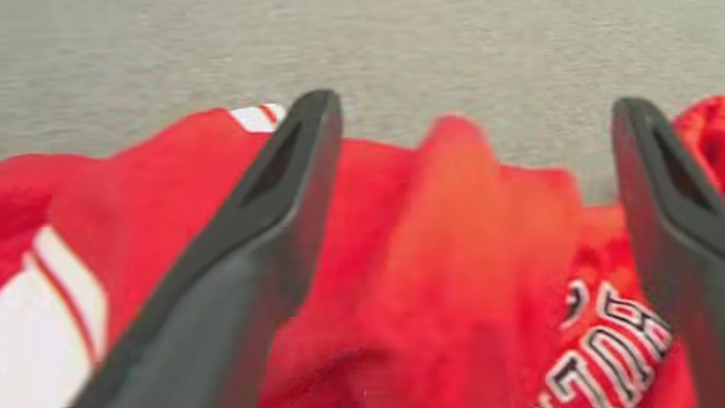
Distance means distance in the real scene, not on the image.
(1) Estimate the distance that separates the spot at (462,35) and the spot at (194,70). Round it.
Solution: 5 inches
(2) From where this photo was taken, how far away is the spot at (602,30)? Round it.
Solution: 14 inches
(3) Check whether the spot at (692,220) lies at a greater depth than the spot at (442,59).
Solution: nope
